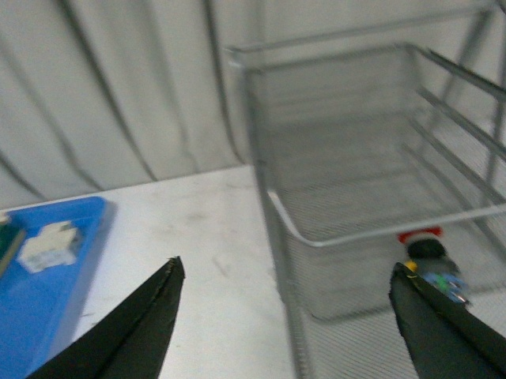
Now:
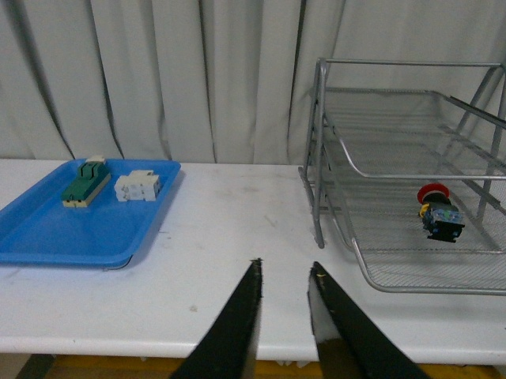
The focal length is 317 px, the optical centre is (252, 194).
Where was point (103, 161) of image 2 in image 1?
[8, 219]
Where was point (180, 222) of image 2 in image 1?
[109, 291]
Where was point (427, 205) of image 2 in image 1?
[414, 265]
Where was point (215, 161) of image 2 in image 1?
[153, 179]
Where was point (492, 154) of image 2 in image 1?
[492, 136]
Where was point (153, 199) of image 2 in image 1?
[75, 260]
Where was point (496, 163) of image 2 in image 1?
[498, 150]
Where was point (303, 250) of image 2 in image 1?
[262, 310]
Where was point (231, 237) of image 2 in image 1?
hidden
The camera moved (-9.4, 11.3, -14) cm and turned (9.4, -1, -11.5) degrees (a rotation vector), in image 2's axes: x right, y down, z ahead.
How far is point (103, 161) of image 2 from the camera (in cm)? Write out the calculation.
Same point in image 1: (8, 219)
Lens distortion: small
Without the rotation = (8, 219) rotated by (-9.4, 1, 11.5) degrees = (8, 222)
Parallax in x = 8 - 103 = -95 px
Pixels from centre = 8 - 252 = -244 px
Depth = (focal length * move right - pixels from centre * move ahead) / parallax = (317 * (-9.4) - (-244) * (-14)) / (-95) = (-2979.8 - 3416) / (-95) = -6395.8 / (-95) = 67.3 cm
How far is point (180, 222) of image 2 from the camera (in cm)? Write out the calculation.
Same point in image 1: (109, 291)
Lens distortion: small
Without the rotation = (109, 291) rotated by (-9.4, 1, 11.5) degrees = (85, 317)
Parallax in x = 85 - 180 = -95 px
Pixels from centre = 85 - 252 = -167 px
Depth = (focal length * move right - pixels from centre * move ahead) / parallax = (317 * (-9.4) - (-167) * (-14)) / (-95) = (-2979.8 - 2338) / (-95) = -5317.8 / (-95) = 56.0 cm
